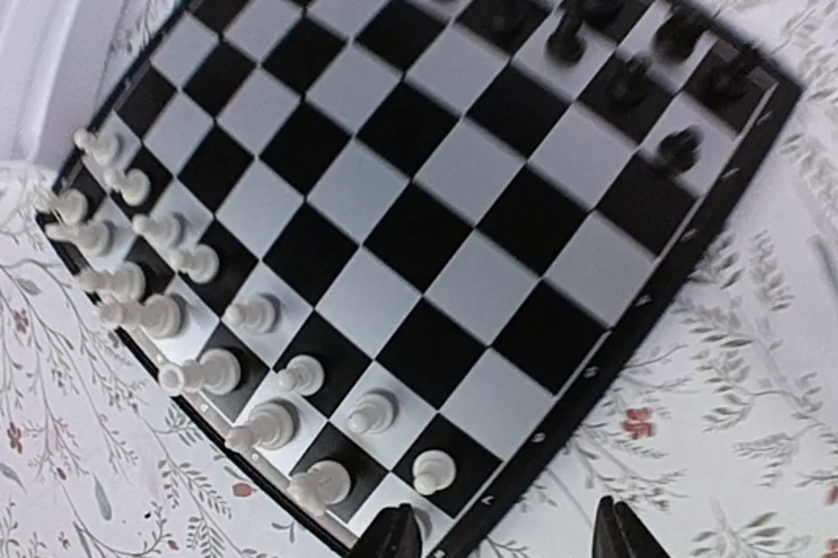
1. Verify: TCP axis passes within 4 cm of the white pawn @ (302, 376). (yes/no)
No
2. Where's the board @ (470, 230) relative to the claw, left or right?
Pretty sure it's left.
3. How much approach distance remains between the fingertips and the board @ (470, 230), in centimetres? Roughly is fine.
13 cm in the pointing direction.
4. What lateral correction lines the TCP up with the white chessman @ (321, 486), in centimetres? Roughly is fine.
Looks like 7 cm left.
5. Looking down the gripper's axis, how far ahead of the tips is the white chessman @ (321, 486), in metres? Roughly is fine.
0.06 m more.
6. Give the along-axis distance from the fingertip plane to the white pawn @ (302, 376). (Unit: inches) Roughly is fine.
4 in more.
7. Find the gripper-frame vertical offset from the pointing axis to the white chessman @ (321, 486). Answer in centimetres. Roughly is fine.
The gripper should go 7 cm down.
